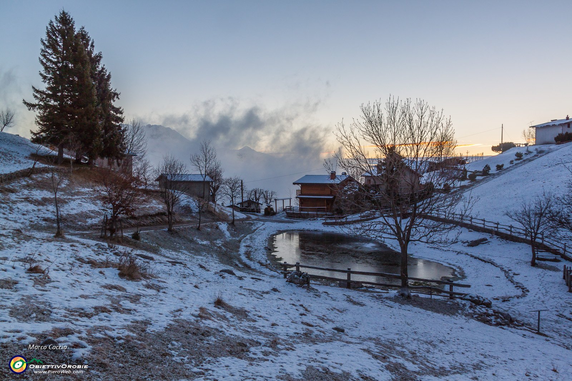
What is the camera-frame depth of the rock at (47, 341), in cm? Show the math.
Edge pixels: (40, 343), (58, 343)
Physical size across the view ≈ 29.4 cm
Size in the image = 58 - 40 = 18 px
Focal length ≈ 310 px
Depth = focal length * physical size / size in the image = 310 * 29.4 / 18 = 506.3 cm
